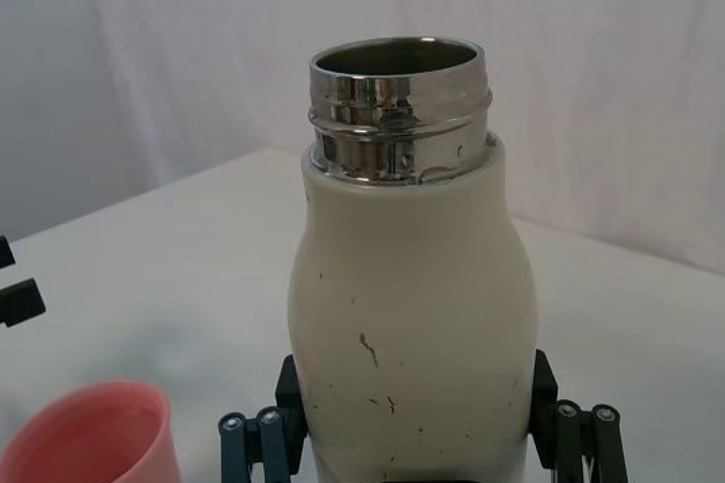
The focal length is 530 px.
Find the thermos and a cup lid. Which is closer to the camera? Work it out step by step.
Thermos: pixel (411, 324), depth: about 11.8 cm
Cup lid: pixel (85, 467), depth: about 25.1 cm
Depths: 11.8 < 25.1
Answer: thermos
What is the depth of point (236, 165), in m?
0.755
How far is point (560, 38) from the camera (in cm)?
44.7
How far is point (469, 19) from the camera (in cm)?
49.4
